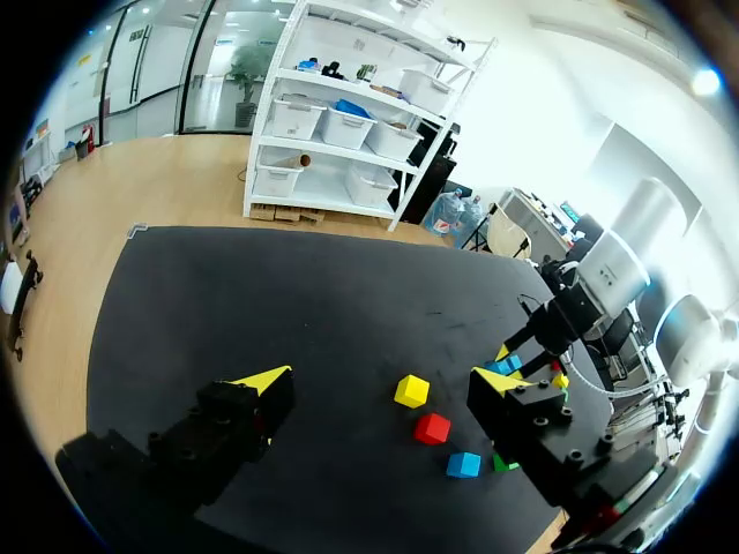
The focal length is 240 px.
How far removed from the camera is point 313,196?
58.68 inches

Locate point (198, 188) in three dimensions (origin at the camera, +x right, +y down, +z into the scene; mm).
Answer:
(-1353, -695, 1330)

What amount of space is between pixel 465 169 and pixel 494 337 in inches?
95.29

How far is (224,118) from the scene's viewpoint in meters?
1.924

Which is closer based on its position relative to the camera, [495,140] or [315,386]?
[315,386]

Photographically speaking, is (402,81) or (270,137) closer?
(270,137)

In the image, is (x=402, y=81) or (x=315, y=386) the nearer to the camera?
(x=315, y=386)

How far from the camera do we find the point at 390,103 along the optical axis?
3.595 ft

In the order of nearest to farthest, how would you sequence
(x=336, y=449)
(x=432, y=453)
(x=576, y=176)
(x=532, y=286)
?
(x=336, y=449)
(x=432, y=453)
(x=532, y=286)
(x=576, y=176)

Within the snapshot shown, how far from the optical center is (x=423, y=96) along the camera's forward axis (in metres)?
1.096

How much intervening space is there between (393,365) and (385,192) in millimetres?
1509

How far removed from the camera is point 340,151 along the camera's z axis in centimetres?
125.2

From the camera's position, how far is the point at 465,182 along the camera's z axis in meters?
2.453

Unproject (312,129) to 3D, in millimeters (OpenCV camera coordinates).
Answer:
(-376, -842, 1115)

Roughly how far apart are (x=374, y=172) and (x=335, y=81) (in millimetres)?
782

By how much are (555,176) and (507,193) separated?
105.3 centimetres

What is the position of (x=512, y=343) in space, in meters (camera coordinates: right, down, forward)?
(0.215, 0.100, 0.348)

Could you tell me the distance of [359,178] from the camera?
5.007 ft

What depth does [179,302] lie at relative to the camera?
0.756 ft

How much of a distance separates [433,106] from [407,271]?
127.0 cm

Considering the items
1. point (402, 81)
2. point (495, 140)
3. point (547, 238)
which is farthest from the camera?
point (547, 238)

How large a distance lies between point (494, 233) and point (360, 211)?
988 millimetres

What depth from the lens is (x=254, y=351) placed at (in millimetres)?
248
